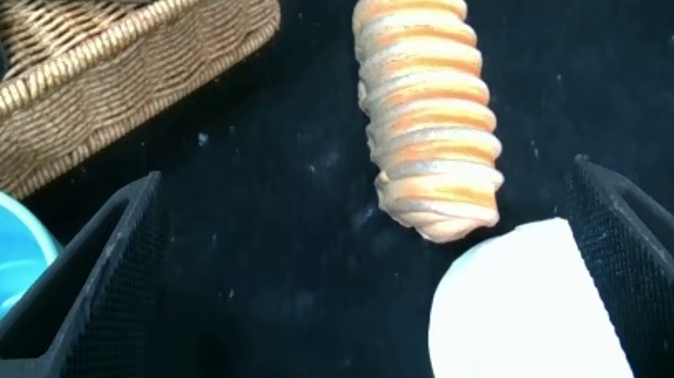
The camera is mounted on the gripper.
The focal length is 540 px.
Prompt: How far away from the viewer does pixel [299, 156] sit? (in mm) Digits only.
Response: 271

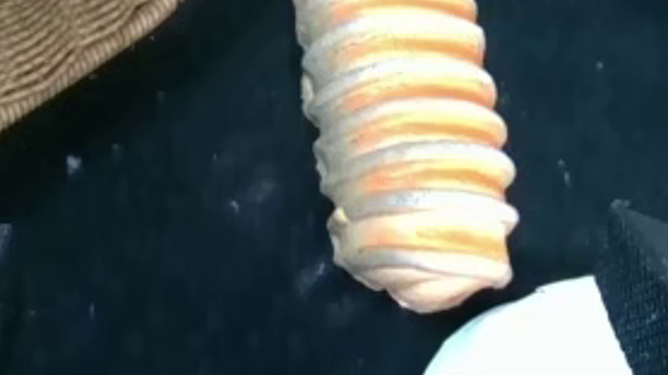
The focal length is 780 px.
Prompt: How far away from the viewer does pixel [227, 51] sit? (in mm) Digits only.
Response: 289

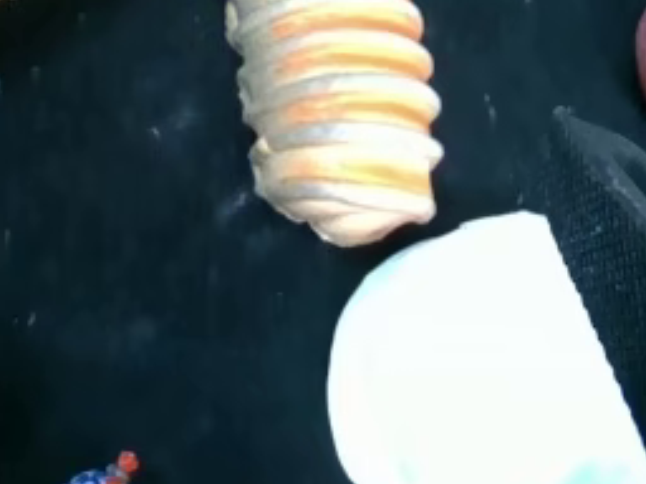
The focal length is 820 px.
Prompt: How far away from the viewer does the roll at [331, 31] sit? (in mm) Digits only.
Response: 248

